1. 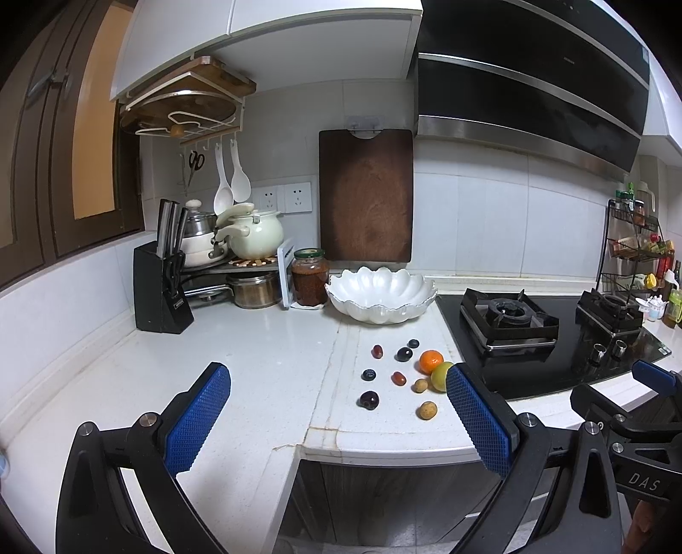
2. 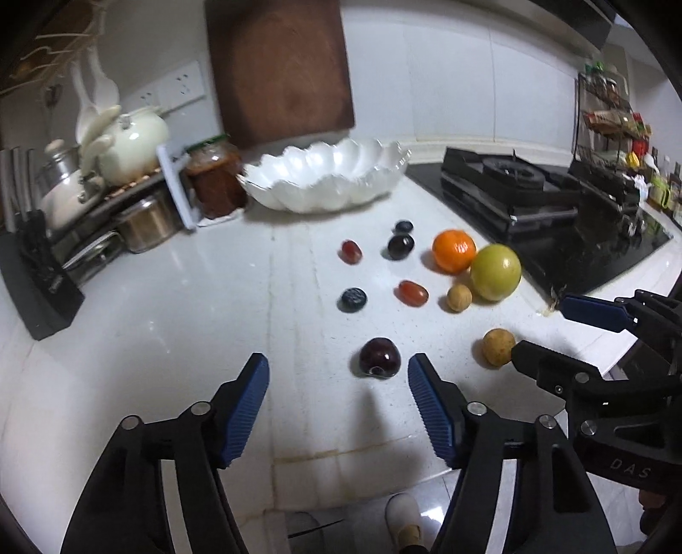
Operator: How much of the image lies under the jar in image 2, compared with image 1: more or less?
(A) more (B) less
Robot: A
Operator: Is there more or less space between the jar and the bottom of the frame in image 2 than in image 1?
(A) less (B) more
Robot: B
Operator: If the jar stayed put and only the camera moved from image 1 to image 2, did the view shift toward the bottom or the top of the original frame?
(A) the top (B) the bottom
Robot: B
